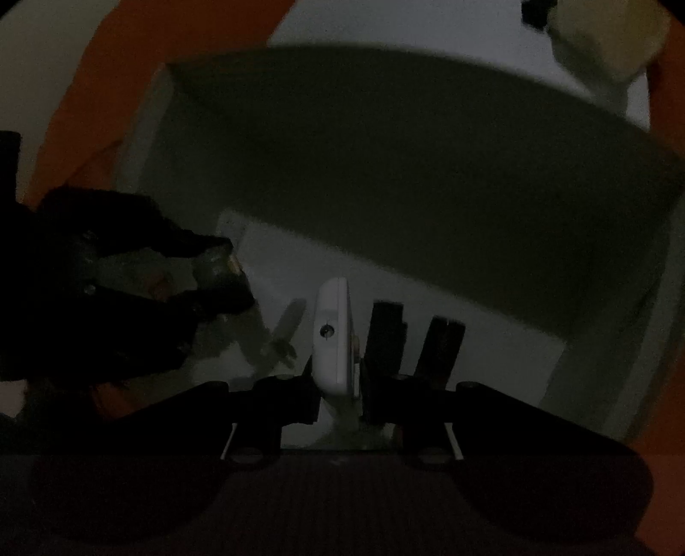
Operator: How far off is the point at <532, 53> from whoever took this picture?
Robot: 0.170 metres from the camera.
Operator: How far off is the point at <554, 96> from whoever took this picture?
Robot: 0.091 metres from the camera.
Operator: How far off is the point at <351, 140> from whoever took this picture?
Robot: 0.210 metres from the camera.
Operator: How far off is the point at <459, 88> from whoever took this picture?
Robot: 0.118 metres from the camera.
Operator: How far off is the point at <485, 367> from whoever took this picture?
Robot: 0.209 metres from the camera.
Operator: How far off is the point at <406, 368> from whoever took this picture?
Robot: 0.231 metres from the camera.
